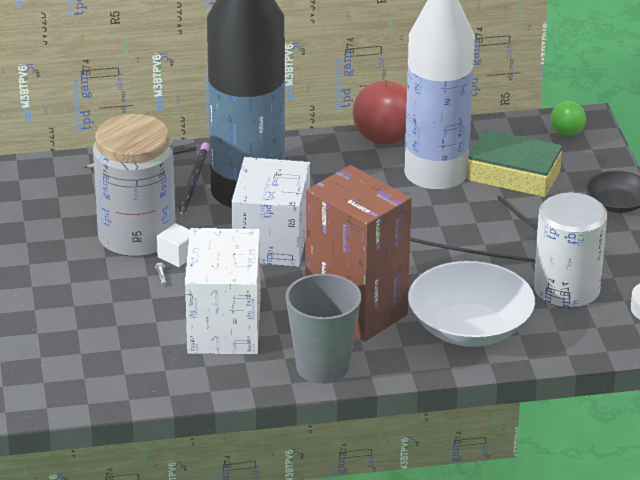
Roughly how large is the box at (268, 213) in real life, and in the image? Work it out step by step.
Physical size ≈ 12.1 cm
Endpoints: (265, 263), (273, 159)
Apparent size = √((273 - 265)² + (263 - 159)²) = 104 px
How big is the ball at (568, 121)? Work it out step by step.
Physical size ≈ 4.1 cm
Endpoints: (568, 101), (568, 135)
Apparent size = 135 - 101 = 34 px
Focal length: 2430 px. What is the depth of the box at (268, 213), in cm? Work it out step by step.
Distance = focal length × physical size / apparent size = 2430 × 12.1 / 104 = 282.7 cm
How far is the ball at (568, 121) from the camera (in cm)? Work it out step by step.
Distance = focal length × physical size / apparent size = 2430 × 4.1 / 34 = 293.0 cm
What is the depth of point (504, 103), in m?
3.428
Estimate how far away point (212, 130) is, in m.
2.808
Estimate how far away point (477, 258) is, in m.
2.767
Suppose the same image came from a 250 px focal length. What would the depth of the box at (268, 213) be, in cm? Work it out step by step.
Distance = focal length × physical size / apparent size = 250 × 12.1 / 104 = 29.1 cm
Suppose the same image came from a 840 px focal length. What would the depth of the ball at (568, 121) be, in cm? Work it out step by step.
Distance = focal length × physical size / apparent size = 840 × 4.1 / 34 = 101.3 cm
